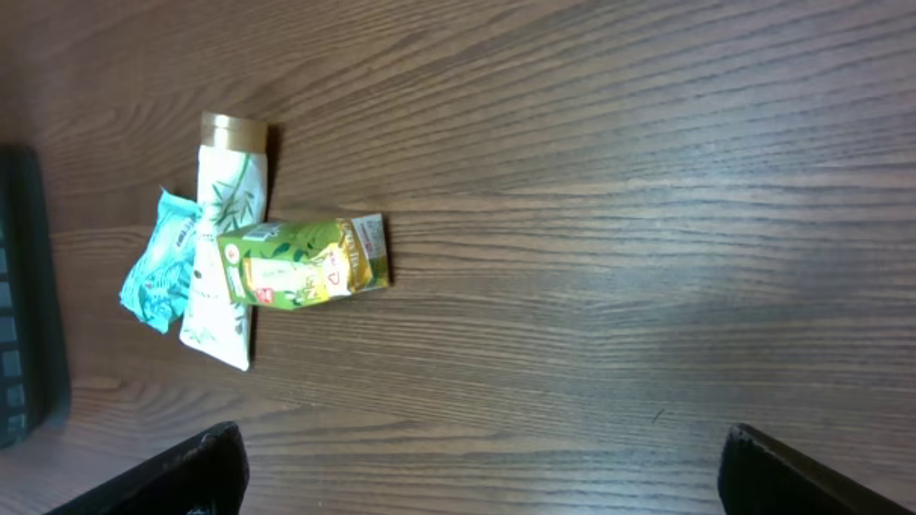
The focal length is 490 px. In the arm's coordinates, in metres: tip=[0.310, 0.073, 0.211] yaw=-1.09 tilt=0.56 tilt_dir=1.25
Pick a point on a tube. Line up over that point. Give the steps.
Tube: at (233, 171)
Going straight down, the gripper lands at: (626, 315)
Error right in the image ≈ -0.300 m
Error up in the image ≈ 0.100 m
Image right, in the arm's axes = (cos(yaw), sin(yaw)) = (cos(-1.09), sin(-1.09)) = (0.462, -0.887)
Image up, in the arm's axes = (-sin(yaw), cos(yaw)) = (0.887, 0.462)
Move = error right × image right + error up × image up = -0.300 × (0.462, -0.887) + 0.100 × (0.887, 0.462) = (-0.050, 0.312) m
Target = tip + move = (0.310, 0.073) + (-0.050, 0.312) = (0.260, 0.385) m
Distance to move = √((-0.050)² + 0.312²) = 0.316 m
Lined up before moving (within 0.02 m)? 0.316 ≥ 0.02, so no
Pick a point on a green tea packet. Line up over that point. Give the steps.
Green tea packet: at (297, 264)
Going straight down, the gripper lands at: (626, 315)
Error right in the image ≈ -0.218 m
Error up in the image ≈ 0.028 m
Image right, in the arm's axes = (cos(yaw), sin(yaw)) = (cos(-1.09), sin(-1.09)) = (0.462, -0.887)
Image up, in the arm's axes = (-sin(yaw), cos(yaw)) = (0.887, 0.462)
Move = error right × image right + error up × image up = -0.218 × (0.462, -0.887) + 0.028 × (0.887, 0.462) = (-0.076, 0.206) m
Target = tip + move = (0.310, 0.073) + (-0.076, 0.206) = (0.234, 0.279) m
Distance to move = √((-0.076)² + 0.206²) = 0.220 m
Lined up before moving (within 0.02 m)? 0.220 ≥ 0.02, so no
